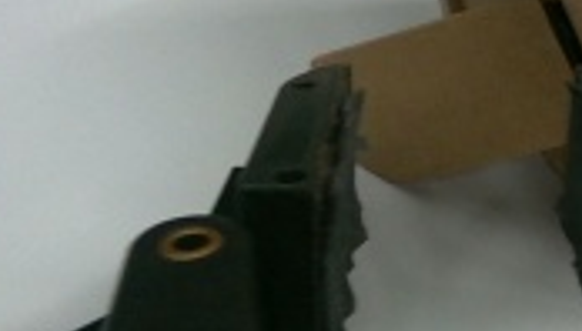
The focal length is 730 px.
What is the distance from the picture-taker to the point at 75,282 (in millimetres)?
188

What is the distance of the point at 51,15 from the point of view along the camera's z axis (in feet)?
0.769

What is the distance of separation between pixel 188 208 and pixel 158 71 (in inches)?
1.89

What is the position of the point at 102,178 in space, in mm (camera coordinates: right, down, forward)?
(-49, 3, 204)

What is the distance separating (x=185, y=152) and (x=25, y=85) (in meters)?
0.052

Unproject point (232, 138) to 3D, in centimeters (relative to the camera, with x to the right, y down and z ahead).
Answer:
(-1.6, -0.8, 21.1)

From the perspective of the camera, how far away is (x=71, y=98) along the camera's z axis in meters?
0.218

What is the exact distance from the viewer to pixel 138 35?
23.1 cm

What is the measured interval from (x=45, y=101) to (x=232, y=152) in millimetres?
55

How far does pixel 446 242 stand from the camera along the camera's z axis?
0.195 meters

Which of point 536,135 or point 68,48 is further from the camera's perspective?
point 68,48

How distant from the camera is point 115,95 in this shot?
0.717 feet

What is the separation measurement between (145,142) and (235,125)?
0.025 metres

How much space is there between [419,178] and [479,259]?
0.094 ft

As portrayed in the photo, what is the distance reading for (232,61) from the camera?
22.7 cm

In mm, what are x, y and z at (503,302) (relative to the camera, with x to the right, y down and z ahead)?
(55, 36, 186)

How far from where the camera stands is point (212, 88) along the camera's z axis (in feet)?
0.725

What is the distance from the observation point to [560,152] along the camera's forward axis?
198mm

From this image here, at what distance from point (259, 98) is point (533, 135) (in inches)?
3.58
